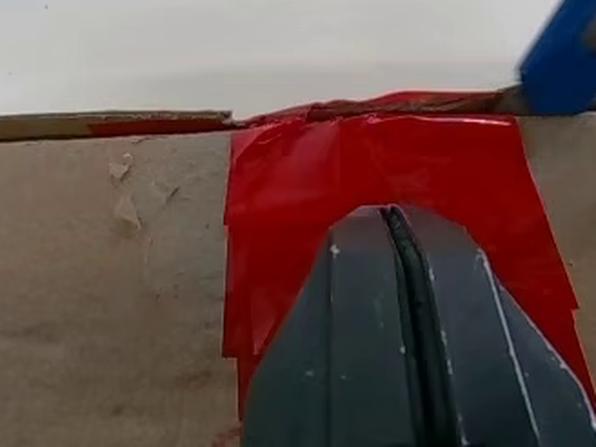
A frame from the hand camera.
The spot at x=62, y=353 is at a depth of 105 millimeters.
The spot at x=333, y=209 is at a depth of 105 millimeters.
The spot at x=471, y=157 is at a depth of 109 millimeters.
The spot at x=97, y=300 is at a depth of 110 millimeters.
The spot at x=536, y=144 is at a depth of 119 millimeters.
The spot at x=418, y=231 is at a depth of 77 millimeters.
